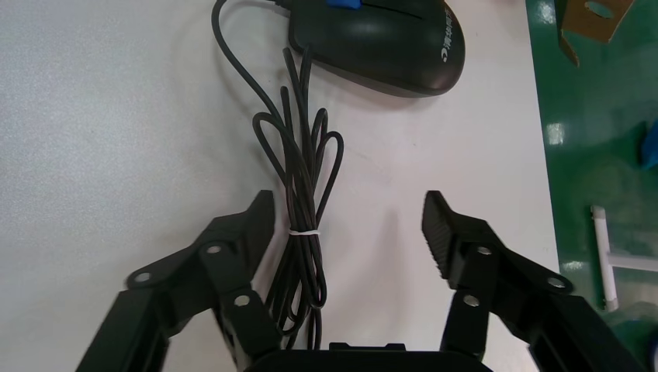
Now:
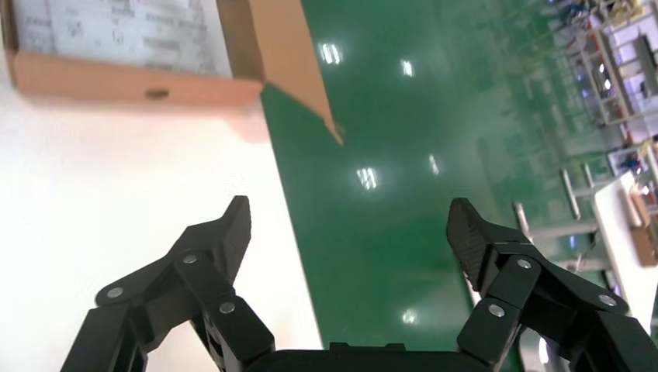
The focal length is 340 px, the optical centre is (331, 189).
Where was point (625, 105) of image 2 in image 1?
out of view
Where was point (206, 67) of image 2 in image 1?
out of view
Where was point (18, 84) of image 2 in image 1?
out of view
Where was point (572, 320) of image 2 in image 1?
on the gripper
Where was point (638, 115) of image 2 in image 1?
out of view
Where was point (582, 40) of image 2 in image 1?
out of view
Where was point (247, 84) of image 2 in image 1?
out of view
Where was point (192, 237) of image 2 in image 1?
on the gripper
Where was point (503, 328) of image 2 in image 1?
on the gripper
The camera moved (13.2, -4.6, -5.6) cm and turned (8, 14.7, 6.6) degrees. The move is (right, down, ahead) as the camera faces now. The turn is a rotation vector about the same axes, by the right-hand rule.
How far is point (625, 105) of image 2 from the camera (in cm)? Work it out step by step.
Match in image 1: out of view, so can't triangulate
Depth ≈ 350.6 cm
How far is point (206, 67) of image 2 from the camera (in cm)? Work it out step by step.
Match in image 1: out of view, so can't triangulate
Depth ≈ 32.2 cm
